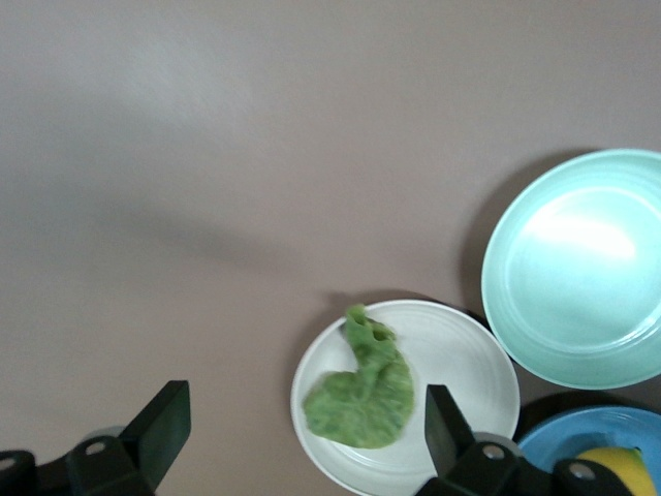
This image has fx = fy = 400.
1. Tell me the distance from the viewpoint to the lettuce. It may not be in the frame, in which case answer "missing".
Estimated at 35.6 centimetres.
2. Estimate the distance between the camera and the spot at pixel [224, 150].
Approximately 33.9 centimetres.
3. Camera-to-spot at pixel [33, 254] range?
36.6 centimetres from the camera.
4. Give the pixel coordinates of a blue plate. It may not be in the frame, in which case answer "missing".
[563, 443]
